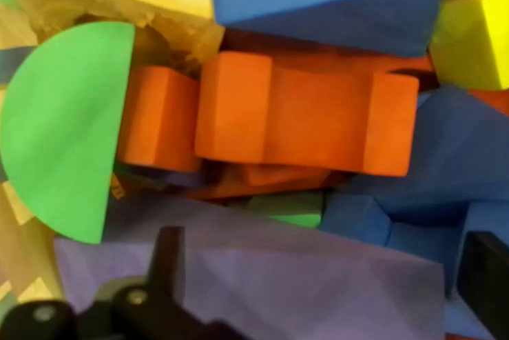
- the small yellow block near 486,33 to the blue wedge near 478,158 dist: 2 inches
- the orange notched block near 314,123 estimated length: 3 inches
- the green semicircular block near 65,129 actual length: 3 inches
